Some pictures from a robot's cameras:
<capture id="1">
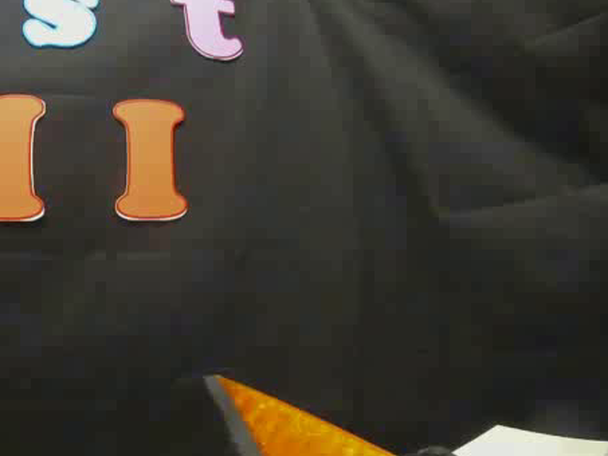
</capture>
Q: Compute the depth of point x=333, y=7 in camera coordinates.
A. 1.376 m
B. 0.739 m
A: A
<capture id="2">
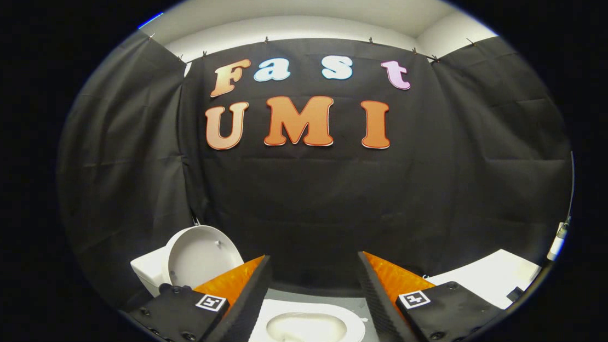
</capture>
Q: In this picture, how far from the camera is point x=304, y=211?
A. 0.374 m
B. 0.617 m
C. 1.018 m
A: C
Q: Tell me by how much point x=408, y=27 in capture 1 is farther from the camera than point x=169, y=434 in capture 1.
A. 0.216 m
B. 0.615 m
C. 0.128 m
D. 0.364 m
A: A
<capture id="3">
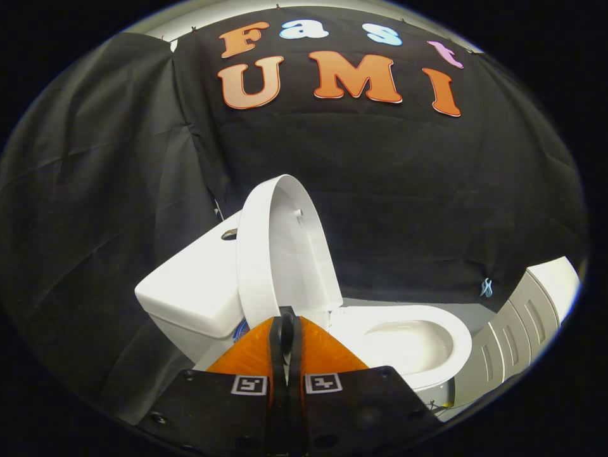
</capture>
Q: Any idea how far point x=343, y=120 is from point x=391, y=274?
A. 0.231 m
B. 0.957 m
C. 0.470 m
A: B
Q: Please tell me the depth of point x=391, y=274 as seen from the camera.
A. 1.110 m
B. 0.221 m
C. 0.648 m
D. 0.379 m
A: A
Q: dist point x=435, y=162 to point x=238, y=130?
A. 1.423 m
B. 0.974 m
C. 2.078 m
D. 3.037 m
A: B
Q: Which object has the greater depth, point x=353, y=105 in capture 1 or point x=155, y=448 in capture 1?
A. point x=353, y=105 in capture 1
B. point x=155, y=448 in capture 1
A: A
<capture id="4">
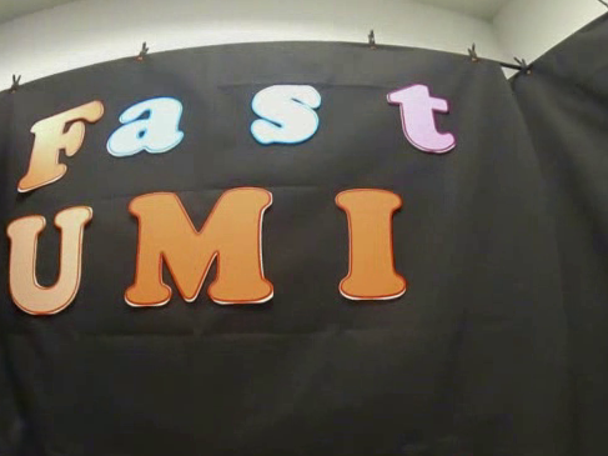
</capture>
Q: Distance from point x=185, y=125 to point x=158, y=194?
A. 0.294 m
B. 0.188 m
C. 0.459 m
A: A
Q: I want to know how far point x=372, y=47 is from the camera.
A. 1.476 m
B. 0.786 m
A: A
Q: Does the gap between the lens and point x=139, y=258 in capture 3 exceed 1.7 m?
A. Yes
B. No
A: B
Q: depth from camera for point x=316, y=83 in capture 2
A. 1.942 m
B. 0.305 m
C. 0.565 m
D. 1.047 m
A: D
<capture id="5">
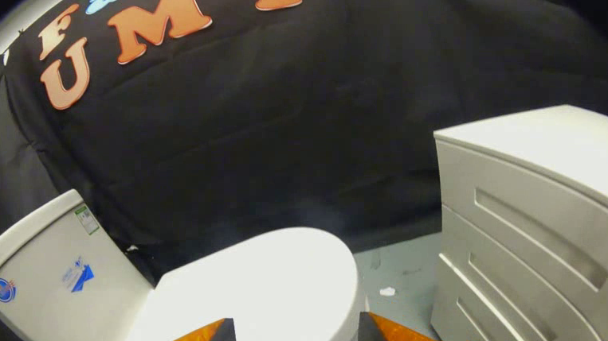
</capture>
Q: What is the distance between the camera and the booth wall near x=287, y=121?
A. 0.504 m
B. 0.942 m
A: B
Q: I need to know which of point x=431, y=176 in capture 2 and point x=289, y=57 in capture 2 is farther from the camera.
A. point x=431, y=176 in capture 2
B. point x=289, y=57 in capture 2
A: B
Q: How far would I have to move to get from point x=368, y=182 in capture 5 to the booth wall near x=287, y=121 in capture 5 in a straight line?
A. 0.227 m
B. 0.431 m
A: B
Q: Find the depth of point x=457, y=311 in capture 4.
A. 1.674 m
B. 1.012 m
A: B
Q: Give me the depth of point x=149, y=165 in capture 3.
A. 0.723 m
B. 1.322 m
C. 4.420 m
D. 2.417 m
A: A
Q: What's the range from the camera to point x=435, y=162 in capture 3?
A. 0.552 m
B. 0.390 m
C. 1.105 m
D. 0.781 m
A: D
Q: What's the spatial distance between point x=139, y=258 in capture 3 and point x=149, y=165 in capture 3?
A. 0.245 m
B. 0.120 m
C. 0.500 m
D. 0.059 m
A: C
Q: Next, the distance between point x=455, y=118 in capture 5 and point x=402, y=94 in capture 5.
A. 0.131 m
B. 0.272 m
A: B
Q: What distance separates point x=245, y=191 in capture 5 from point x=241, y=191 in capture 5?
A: 0.020 m
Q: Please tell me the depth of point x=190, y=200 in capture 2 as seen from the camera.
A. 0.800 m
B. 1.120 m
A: B
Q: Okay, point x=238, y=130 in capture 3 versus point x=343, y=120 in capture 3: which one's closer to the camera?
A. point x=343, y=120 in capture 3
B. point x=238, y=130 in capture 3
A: A
